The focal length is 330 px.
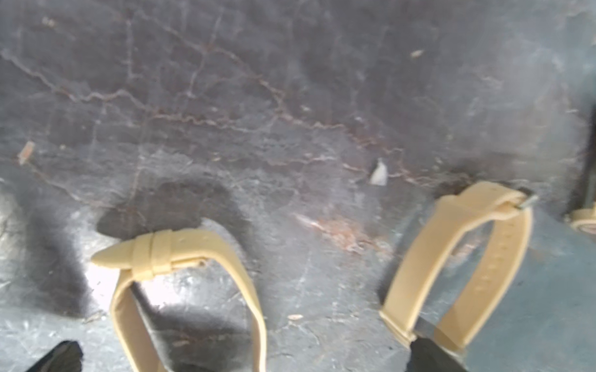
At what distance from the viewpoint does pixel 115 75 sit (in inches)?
3.01

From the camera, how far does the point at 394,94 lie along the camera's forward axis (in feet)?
0.393

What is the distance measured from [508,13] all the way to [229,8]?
0.103 meters

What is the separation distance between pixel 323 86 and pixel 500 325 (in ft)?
0.643

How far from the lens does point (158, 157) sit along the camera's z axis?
0.089 metres

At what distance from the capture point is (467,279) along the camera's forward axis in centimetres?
18.8

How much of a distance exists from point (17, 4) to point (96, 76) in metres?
0.021

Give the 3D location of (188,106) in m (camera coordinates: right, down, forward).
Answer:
(-0.031, -0.021, 0.088)

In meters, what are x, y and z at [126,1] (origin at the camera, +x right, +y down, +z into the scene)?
(-0.041, -0.042, 0.072)

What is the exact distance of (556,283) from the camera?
235 mm

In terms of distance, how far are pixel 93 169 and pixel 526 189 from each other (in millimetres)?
189

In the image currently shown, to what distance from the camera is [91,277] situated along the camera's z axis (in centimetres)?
9.3

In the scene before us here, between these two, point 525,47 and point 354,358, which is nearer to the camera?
point 525,47

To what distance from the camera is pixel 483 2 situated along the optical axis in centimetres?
12.3

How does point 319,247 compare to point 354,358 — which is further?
point 354,358

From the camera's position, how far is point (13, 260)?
0.080m

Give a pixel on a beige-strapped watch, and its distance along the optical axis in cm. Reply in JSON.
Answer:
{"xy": [135, 328], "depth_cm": 9.6}

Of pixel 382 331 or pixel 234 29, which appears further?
pixel 382 331
